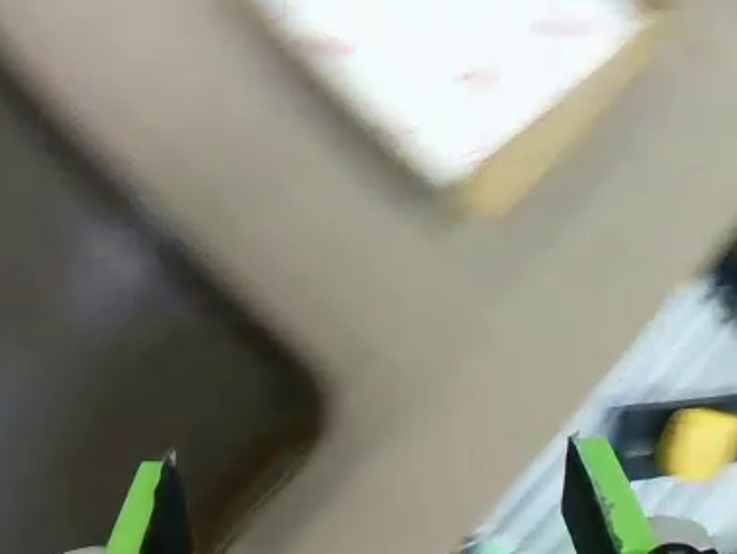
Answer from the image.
From where this photo was taken, how far away is the point at column 136, row 119? In inches, please.
10.5 inches.

From the camera, how far is the point at column 173, row 241? In inches, please.
10.9 inches.

Find the distance between the point at column 387, row 181 and the camera. In inches, please.
11.6 inches.

Are the camera and the point at column 461, row 353 separated by more than 6 inches? (yes/no)
Yes.

What's the distance from my viewpoint to the point at column 623, row 318? In inches, please.
13.1 inches.

